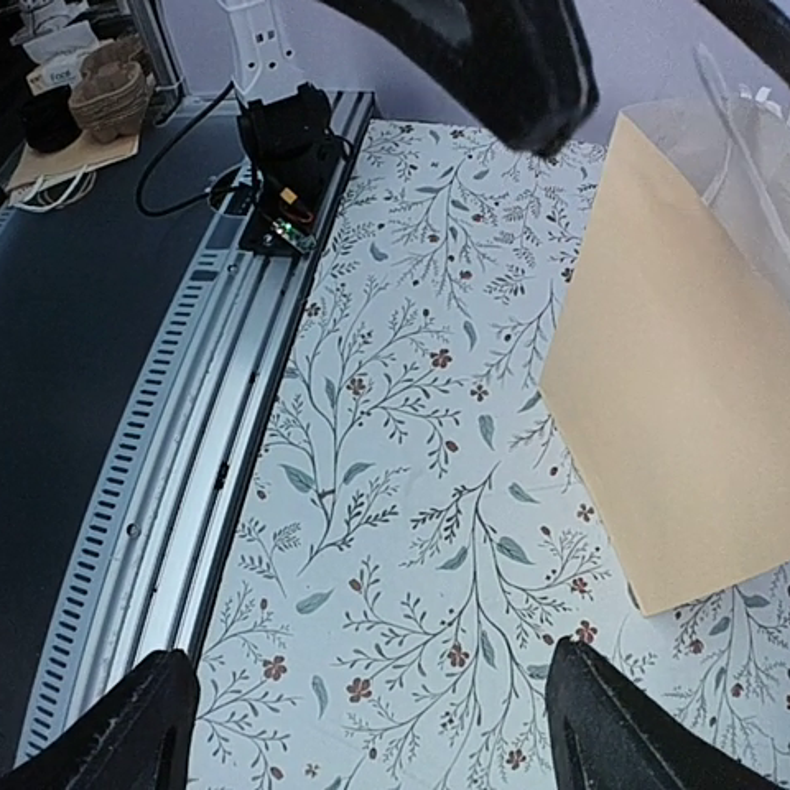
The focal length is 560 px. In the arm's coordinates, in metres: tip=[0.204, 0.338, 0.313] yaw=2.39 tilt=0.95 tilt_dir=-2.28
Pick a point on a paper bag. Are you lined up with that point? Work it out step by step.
Paper bag: pixel (724, 436)
Going straight down, the gripper lands at: (396, 676)
Offset right in the picture ≈ 0.162 m
Offset up in the picture ≈ 0.087 m
Picture right, in the arm's axes = (cos(yaw), sin(yaw)) = (cos(2.39), sin(2.39)) = (-0.731, 0.683)
Picture up, in the arm's axes = (-sin(yaw), cos(yaw)) = (-0.683, -0.731)
Move = offset right × picture right + offset up × picture up = 0.162 × (-0.731, 0.683) + 0.087 × (-0.683, -0.731) = (-0.178, 0.047) m
New position = tip + move = (0.204, 0.338) + (-0.178, 0.047) = (0.026, 0.385) m
Distance to move = √((-0.178)² + 0.047²) = 0.184 m
Lined up (within 0.02 m)? 0.184 ≥ 0.02, so no
